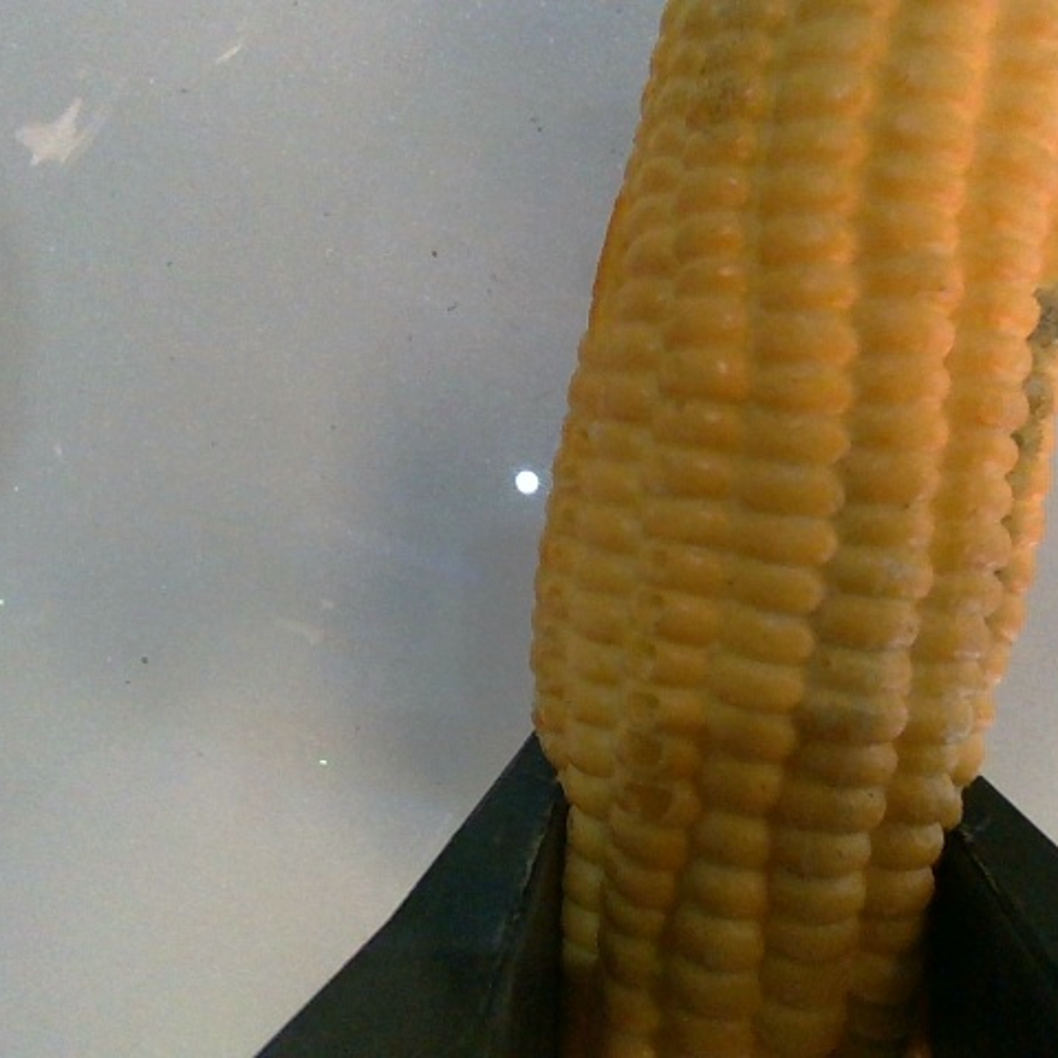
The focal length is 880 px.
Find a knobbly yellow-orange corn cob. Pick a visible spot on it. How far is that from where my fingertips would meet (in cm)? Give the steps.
Where the fingertips would meet: at (728, 736), depth ≈ 10.0 cm
Knobbly yellow-orange corn cob: at (794, 516), depth ≈ 6.6 cm
Forward = object depth - fingertip depth = 6.6 - 10.0 = -3.4 cm
Right of the fingertips ≈ 0.2 cm
Down from the fingertips ≈ -2.4 cm
Distance = √(forward² + right² + down²) = √((-3.4)² + 0.2² + (-2.4)²) = 4.2 cm
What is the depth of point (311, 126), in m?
0.111
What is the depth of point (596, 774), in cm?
7.3
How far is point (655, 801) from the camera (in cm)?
7.0
